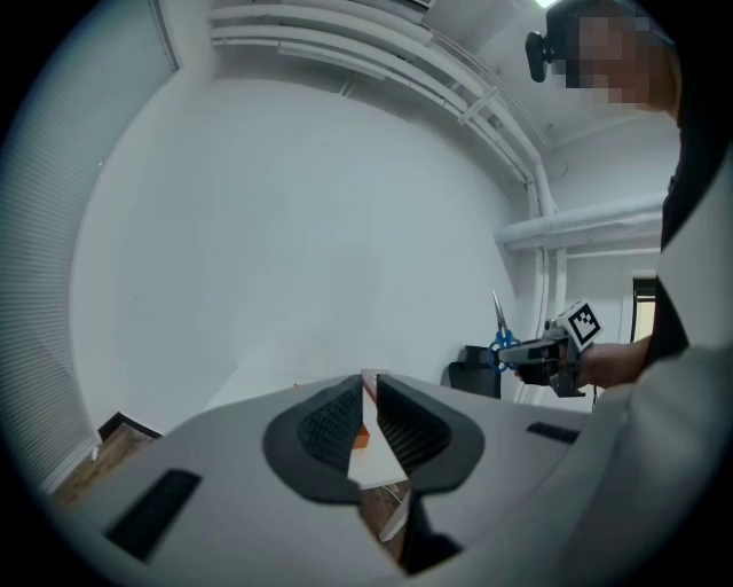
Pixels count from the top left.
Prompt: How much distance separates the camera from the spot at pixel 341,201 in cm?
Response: I'd estimate 85.8 cm.

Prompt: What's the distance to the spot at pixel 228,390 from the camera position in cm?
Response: Around 51.1 cm.

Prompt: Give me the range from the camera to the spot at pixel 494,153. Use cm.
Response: Maybe 141.5 cm.

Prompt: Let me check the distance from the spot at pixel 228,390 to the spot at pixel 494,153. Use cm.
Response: Estimated: 298.0 cm.

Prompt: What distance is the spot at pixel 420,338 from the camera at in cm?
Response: It's roughly 103.6 cm from the lens.

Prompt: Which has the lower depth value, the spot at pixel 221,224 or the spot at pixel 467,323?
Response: It looks like the spot at pixel 221,224 is nearer.

